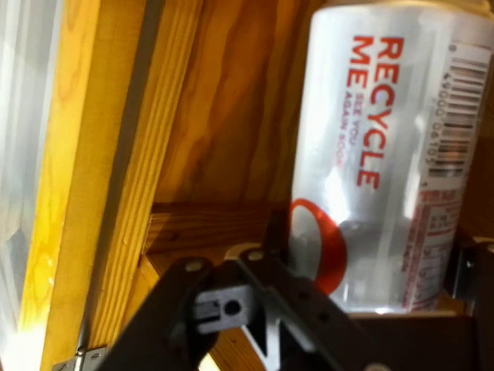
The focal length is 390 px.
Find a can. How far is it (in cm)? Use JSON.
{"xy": [401, 54], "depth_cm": 10.6}
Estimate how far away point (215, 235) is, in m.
0.37
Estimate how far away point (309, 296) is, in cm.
9.5
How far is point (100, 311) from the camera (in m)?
0.33
